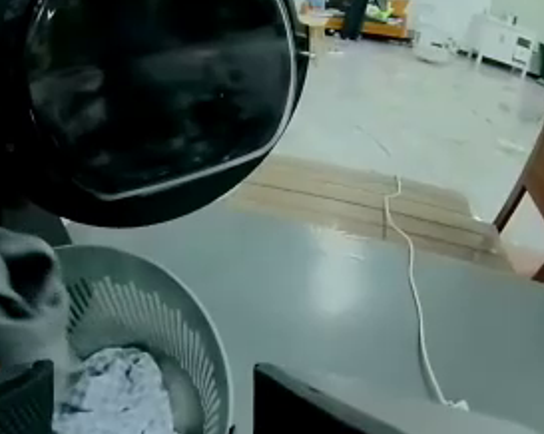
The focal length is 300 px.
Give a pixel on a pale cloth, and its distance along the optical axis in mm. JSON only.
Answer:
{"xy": [118, 427], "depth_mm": 361}

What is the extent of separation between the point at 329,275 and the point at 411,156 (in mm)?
1440

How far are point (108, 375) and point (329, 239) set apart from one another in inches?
24.14

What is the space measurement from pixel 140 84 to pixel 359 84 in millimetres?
3035

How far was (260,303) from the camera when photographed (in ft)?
2.100

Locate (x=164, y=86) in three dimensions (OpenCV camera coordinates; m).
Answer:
(-0.116, -0.155, 0.320)

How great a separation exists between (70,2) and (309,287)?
0.661 metres

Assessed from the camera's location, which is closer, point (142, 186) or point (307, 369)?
point (142, 186)

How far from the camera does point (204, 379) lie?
14.23 inches

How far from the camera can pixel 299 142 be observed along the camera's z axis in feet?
6.011

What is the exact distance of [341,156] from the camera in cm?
176.2

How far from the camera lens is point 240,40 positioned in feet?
1.145

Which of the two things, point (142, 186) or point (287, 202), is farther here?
point (287, 202)

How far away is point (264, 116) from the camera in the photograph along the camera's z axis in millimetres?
426

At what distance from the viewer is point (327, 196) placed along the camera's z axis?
1.167 meters

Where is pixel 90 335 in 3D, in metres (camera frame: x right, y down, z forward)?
(-0.307, 0.218, 0.442)

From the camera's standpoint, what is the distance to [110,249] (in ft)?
1.094

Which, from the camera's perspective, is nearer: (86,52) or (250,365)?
(86,52)
